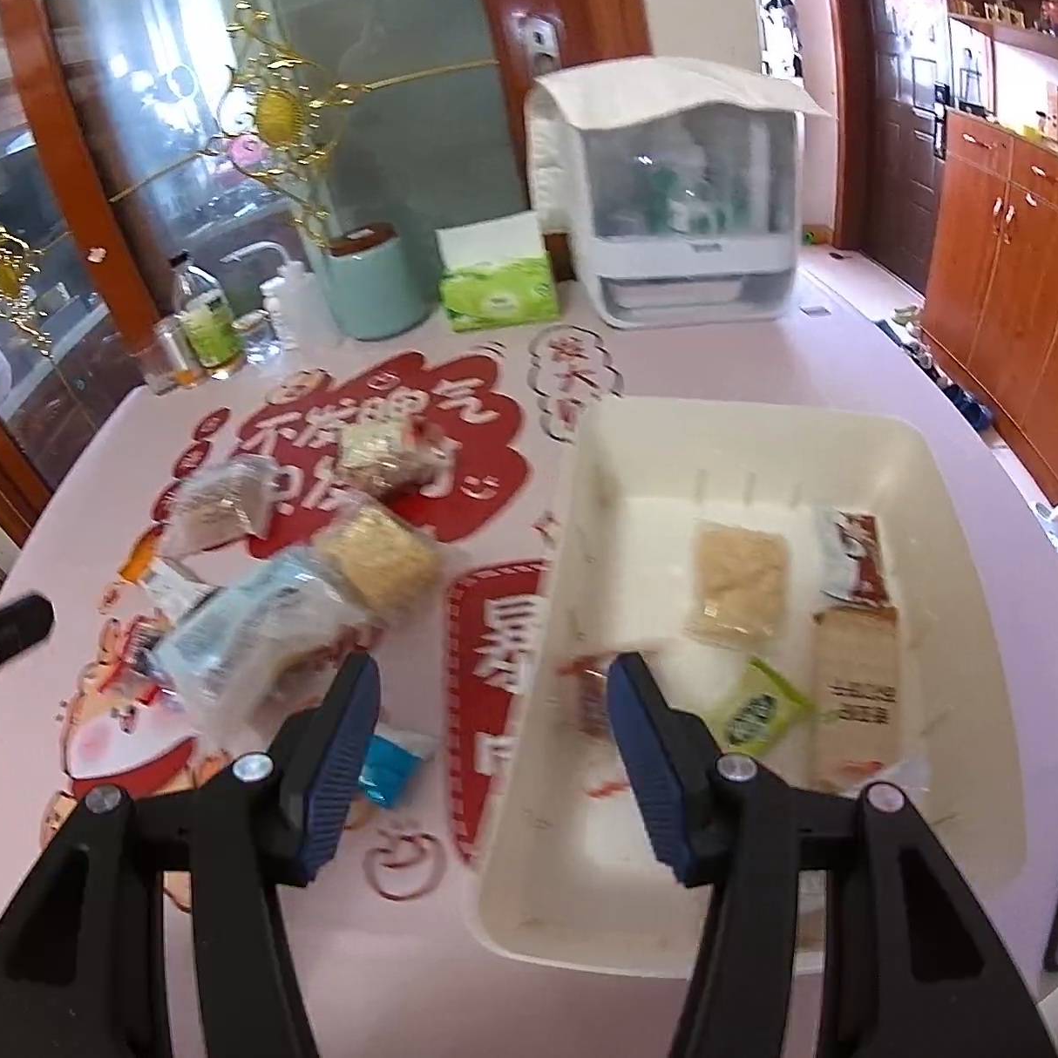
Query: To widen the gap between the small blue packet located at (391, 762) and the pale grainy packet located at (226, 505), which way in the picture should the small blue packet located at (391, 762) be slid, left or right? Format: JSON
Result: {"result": "right"}
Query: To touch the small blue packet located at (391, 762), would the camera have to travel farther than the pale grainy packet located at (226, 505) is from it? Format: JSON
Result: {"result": "no"}
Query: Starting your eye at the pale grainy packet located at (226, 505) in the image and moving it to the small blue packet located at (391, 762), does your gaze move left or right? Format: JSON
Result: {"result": "right"}
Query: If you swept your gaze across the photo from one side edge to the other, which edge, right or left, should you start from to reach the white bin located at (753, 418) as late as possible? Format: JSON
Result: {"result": "left"}
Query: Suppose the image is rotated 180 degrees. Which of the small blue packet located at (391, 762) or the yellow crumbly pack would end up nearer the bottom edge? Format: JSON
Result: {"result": "the yellow crumbly pack"}
